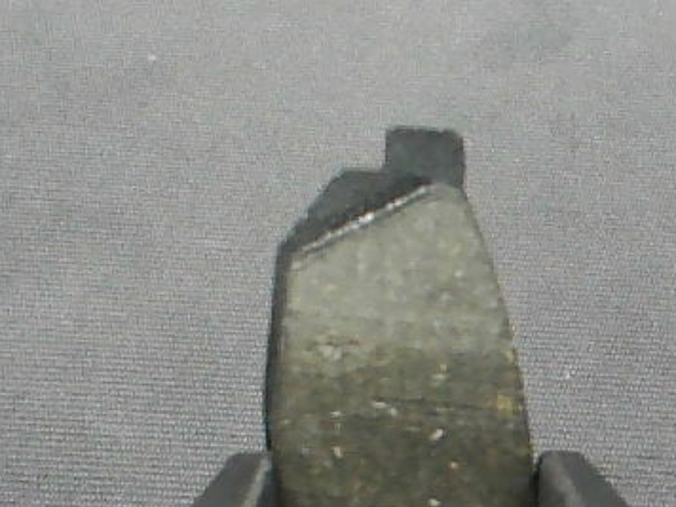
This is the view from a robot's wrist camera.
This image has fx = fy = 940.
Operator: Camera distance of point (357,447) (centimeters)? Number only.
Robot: 11.8
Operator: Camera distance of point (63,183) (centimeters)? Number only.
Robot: 38.9
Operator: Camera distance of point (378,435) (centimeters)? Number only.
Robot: 11.8
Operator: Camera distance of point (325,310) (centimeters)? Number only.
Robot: 11.9
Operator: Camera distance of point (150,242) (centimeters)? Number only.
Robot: 36.8
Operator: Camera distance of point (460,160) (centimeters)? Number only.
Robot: 15.2
